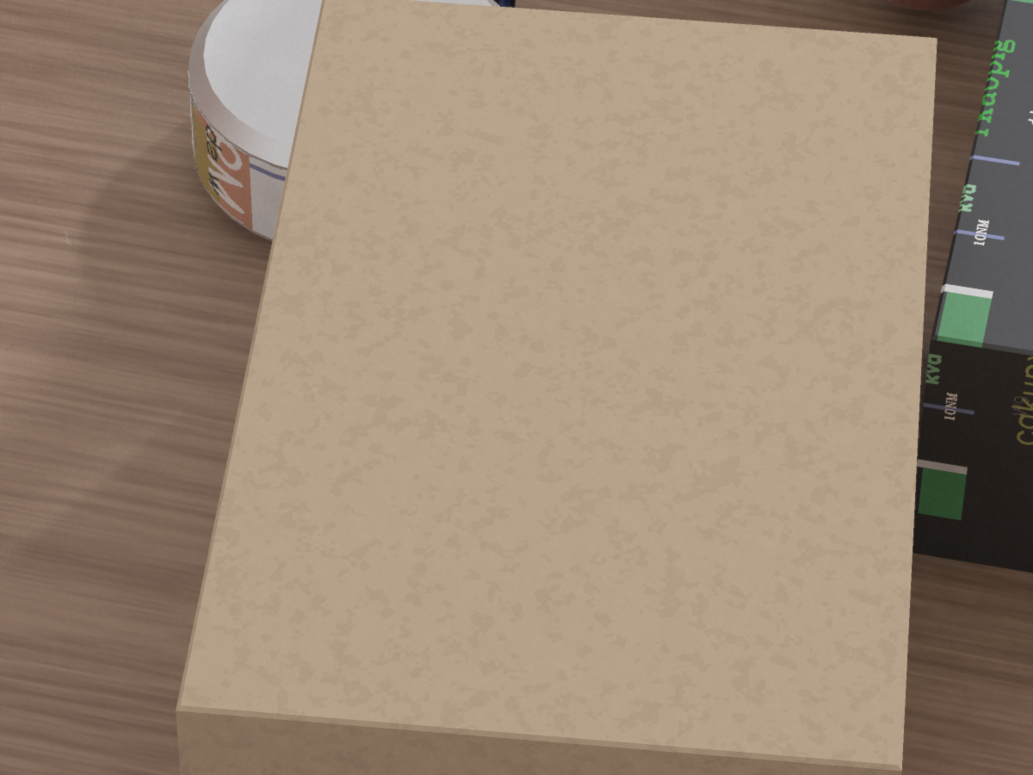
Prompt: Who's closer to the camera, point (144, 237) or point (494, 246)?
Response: The nearer one is point (494, 246).

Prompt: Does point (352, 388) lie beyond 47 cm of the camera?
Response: Yep.

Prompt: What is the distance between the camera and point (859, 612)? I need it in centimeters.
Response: 85.6 cm or so.

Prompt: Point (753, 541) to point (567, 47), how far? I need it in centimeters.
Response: 15.8 cm

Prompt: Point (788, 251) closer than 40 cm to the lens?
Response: Nope.

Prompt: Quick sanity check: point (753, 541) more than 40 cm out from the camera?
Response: Yep.

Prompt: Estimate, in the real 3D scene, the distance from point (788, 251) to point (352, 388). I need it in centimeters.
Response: About 10.4 cm.

